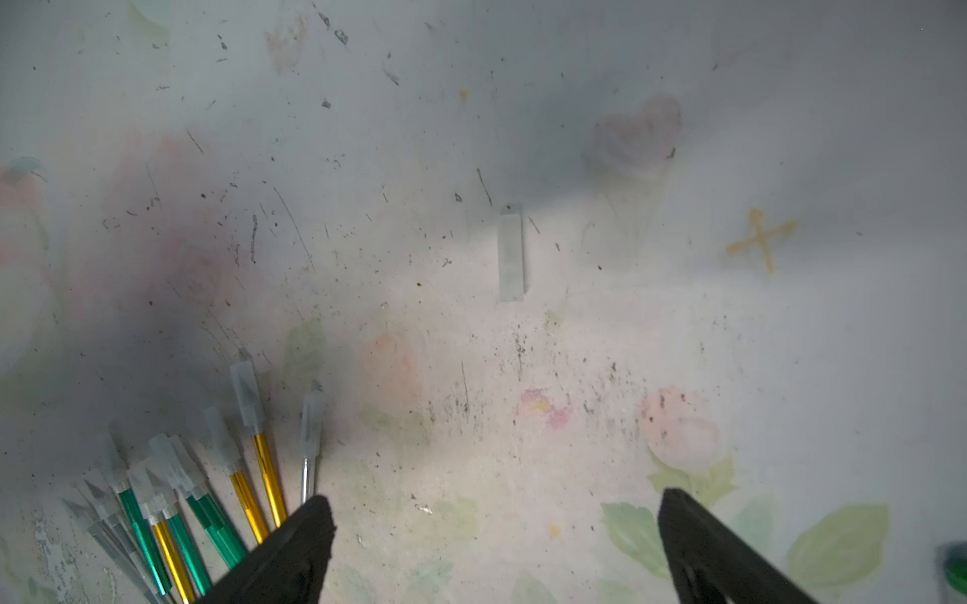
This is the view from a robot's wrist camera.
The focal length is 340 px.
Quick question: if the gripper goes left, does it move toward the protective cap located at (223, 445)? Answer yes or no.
Yes
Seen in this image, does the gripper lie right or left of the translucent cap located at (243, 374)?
Right
